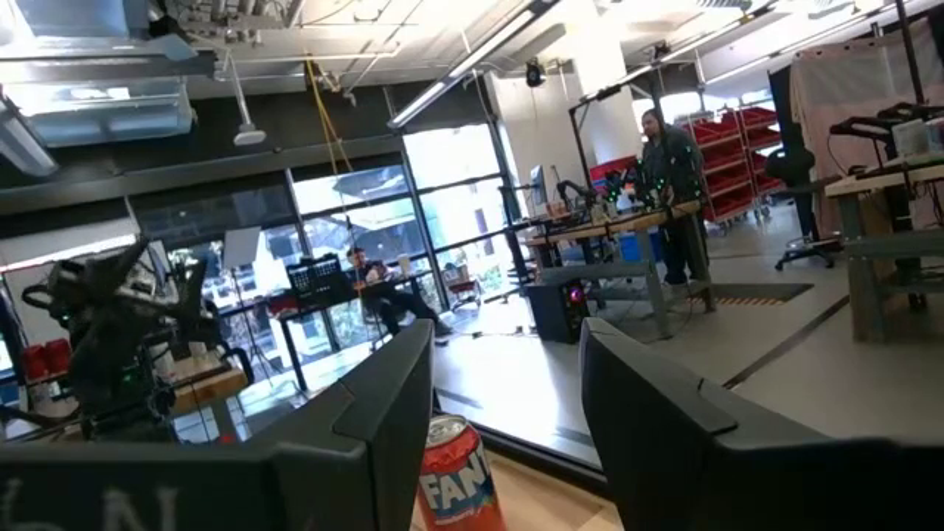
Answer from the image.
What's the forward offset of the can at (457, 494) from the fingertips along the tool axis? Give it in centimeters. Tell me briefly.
To be level with the can at (457, 494), the gripper must still advance 18.1 cm.
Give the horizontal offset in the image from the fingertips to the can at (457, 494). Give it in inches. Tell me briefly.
Relative to the jaws, the side-to-side position of the can at (457, 494) is 0.8 in left.
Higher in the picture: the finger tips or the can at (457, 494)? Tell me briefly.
The finger tips are higher in the picture.
